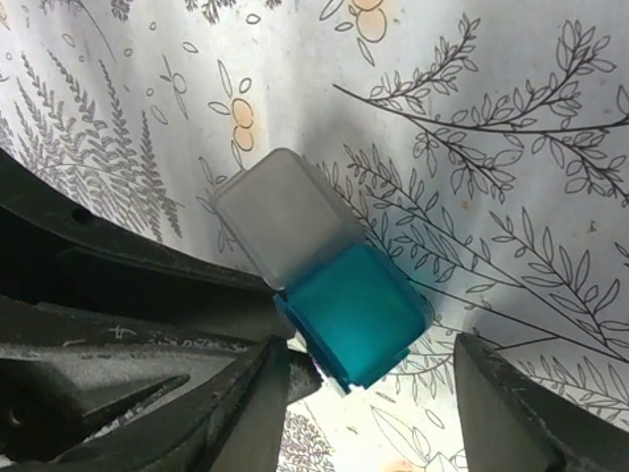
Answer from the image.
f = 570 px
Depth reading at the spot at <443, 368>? Estimated at 15.6cm.
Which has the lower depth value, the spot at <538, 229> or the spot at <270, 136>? That's the spot at <538, 229>.
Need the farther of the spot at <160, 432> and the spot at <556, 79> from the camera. The spot at <556, 79> is further away.
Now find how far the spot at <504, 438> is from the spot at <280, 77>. They're about 11.2cm apart.
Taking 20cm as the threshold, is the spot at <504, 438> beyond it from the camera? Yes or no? No.
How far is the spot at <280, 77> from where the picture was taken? Depth: 16.1cm.
